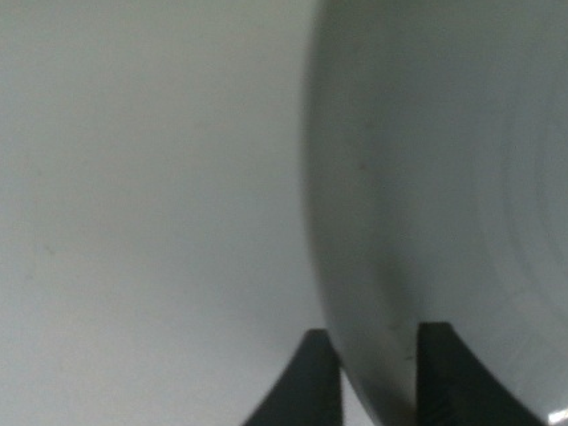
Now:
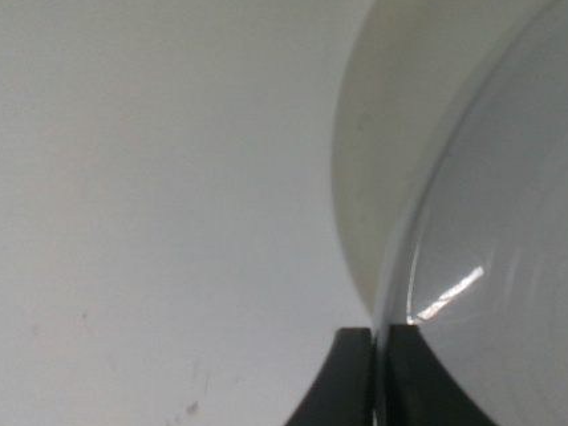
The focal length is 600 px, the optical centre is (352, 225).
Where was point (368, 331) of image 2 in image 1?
on the gripper
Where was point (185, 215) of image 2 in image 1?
out of view
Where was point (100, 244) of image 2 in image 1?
out of view
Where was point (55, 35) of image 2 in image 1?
out of view
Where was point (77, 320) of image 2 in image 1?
out of view
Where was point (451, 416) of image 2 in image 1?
on the gripper
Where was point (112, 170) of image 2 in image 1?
out of view
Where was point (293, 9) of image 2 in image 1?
out of view
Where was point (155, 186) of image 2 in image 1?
out of view
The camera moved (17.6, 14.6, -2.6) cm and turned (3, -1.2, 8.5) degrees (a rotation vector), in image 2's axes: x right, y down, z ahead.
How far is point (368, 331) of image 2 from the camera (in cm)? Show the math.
Same point in image 1: it moves with the camera, so can't triangulate
Estimated depth ≈ 11.5 cm
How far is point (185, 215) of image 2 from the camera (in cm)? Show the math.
Same point in image 1: out of view, so can't triangulate
Estimated depth ≈ 19.6 cm
